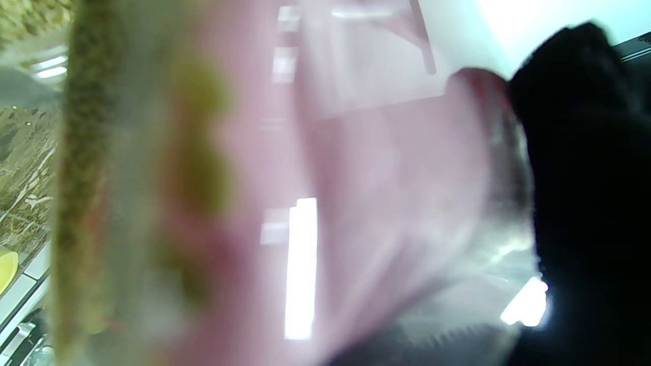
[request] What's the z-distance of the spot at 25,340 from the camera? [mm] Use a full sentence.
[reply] Looking through the camera, the spot at 25,340 is about 449mm away.
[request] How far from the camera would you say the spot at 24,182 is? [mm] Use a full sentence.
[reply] The range from the camera to the spot at 24,182 is 251mm.
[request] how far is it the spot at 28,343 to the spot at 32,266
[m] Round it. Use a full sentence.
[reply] From the spot at 28,343 to the spot at 32,266 it is 0.13m.
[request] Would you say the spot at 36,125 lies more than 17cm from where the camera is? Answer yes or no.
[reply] Yes
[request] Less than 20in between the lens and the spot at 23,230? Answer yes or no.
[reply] Yes
